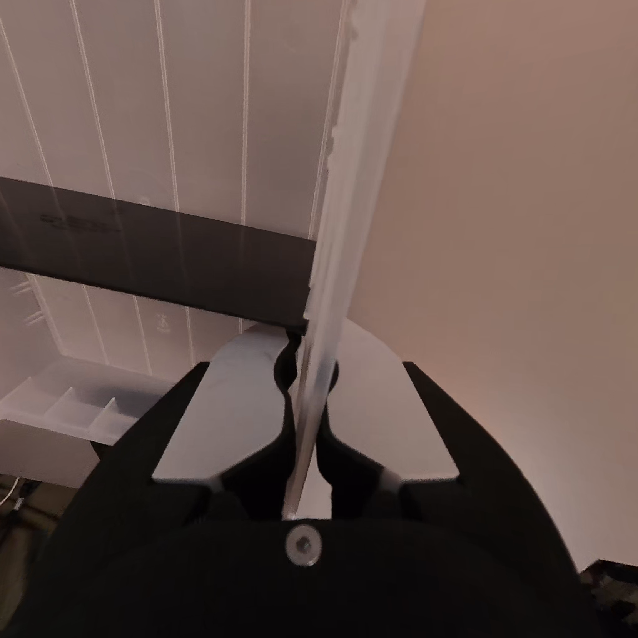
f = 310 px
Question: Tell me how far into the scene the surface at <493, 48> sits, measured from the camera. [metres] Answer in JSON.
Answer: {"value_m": 0.114}

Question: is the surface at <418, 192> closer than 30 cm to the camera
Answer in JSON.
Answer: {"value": true}

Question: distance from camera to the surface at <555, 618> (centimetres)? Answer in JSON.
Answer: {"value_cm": 4.5}

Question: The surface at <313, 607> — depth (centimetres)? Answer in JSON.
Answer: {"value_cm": 4.2}

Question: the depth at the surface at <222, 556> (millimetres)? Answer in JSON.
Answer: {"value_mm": 47}

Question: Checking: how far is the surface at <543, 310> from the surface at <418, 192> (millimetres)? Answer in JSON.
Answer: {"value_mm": 89}

